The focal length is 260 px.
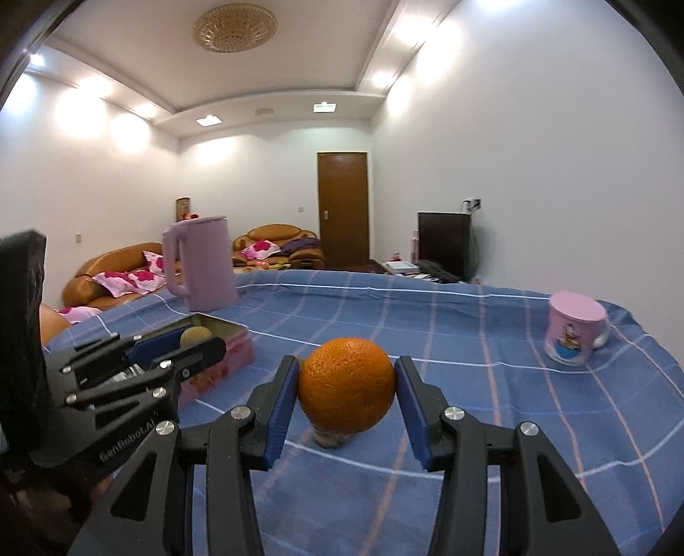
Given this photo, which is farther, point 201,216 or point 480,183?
point 201,216

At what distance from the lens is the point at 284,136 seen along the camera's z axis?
3.939 meters

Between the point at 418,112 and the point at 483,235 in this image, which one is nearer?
the point at 483,235

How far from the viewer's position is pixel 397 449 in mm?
198

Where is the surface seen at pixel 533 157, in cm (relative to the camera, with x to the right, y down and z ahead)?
(95.2, -69.1, 93.3)

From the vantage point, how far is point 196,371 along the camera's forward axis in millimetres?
135

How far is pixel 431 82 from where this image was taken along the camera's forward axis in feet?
5.648

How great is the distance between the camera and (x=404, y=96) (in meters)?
2.400

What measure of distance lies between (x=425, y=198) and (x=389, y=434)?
8.215 feet

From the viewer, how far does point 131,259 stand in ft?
7.655

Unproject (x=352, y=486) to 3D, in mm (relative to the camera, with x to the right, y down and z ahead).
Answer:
(6, 148, 163)

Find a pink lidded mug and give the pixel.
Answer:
(575, 327)

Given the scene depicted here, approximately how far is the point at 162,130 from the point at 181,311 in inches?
181.55

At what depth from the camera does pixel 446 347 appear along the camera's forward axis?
1.211 ft

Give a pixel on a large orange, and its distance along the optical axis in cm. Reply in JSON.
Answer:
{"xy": [346, 384], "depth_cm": 10.2}

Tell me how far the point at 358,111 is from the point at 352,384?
4.771 metres

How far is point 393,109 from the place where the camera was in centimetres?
279.8

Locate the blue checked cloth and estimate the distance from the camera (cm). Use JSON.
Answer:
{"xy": [470, 325], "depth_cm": 41.6}

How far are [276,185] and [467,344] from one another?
446.7 cm

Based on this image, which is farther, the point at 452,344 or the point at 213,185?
the point at 213,185
